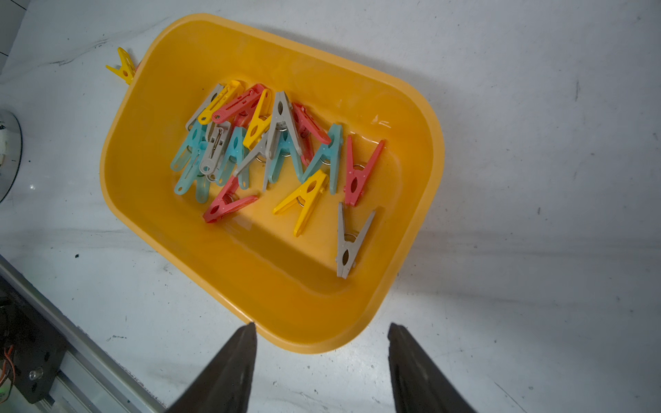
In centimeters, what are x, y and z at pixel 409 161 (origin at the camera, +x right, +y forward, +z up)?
(6.7, 18.2, 3.3)

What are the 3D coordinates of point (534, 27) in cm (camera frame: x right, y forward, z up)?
(16.5, 18.1, 13.1)

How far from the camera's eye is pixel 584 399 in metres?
0.148

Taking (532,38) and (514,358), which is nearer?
(514,358)

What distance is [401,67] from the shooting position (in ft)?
0.671

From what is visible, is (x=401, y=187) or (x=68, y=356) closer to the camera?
(x=401, y=187)

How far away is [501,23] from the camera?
187mm

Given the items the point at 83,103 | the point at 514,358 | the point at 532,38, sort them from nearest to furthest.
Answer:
the point at 514,358 < the point at 532,38 < the point at 83,103

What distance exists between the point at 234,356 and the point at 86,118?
0.396 m

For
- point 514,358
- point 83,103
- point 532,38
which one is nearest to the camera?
point 514,358

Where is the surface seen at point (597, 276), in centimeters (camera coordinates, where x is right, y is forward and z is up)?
(18.2, 15.3, -4.3)

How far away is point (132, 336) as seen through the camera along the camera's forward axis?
9.71 inches

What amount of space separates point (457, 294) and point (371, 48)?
0.209 m

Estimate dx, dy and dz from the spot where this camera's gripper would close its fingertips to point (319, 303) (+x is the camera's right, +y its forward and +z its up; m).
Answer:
(-0.004, 0.088, -0.020)

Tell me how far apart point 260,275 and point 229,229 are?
0.061 metres

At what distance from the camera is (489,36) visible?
0.189 m

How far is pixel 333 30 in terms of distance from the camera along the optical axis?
0.226 meters

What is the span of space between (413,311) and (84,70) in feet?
1.595

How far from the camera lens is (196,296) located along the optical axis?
0.232 m

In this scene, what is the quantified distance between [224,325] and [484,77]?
11.94 inches

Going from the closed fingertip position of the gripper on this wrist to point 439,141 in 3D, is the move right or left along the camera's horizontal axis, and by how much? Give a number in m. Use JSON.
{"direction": "right", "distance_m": 0.063}

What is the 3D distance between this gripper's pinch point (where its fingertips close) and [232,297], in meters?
0.083

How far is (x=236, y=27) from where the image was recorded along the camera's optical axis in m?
0.177

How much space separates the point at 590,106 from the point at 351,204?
182mm

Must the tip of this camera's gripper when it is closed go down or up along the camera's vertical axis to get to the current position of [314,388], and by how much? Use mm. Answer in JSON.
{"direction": "down", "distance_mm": 90}

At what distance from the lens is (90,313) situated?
0.264 meters

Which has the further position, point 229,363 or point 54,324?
point 54,324
